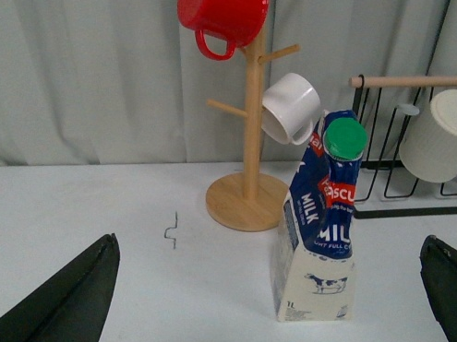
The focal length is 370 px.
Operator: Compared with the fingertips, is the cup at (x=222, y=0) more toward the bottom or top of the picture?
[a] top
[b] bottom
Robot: [a] top
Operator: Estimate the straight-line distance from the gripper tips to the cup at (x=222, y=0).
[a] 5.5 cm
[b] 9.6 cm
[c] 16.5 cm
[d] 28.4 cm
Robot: [d] 28.4 cm
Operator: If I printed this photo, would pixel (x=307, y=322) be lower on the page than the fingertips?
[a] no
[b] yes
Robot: [b] yes
